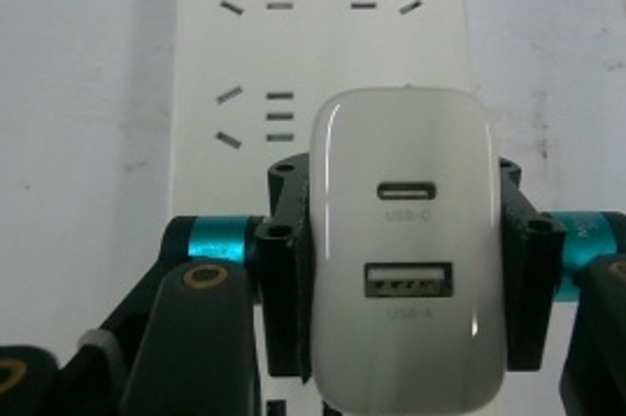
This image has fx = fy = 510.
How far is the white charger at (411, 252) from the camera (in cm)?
9.1
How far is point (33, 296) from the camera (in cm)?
15.7
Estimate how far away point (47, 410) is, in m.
0.054
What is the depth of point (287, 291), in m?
0.085
